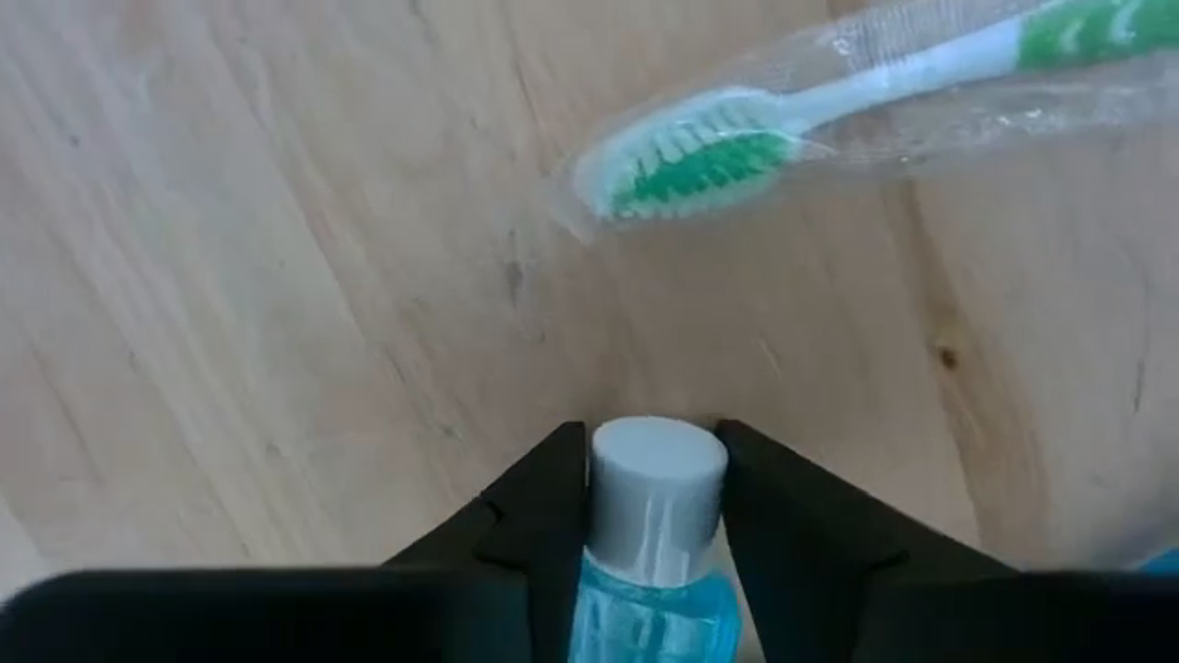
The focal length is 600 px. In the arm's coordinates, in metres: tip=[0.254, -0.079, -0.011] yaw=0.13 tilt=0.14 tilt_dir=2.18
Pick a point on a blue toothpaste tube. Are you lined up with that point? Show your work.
Blue toothpaste tube: at (654, 536)
Going straight down, the gripper lands at: (649, 441)
Gap right in the image ≈ 0.000 m
Gap up in the image ≈ -0.006 m
Image right, in the arm's axes = (cos(yaw), sin(yaw)) = (cos(0.13), sin(0.13)) = (0.992, 0.130)
Image up, in the arm's axes = (-sin(yaw), cos(yaw)) = (-0.130, 0.992)
Move = gap right × image right + gap up × image up = 0.000 × (0.992, 0.130) + (-0.006) × (-0.130, 0.992) = (0.001, -0.006) m
Goal = tip + move = (0.254, -0.079) + (0.001, -0.006) = (0.255, -0.085) m
Distance to move = √(0.001² + (-0.006)²) = 0.006 m
Lined up (within 0.02 m)? 0.006 < 0.02, so yes
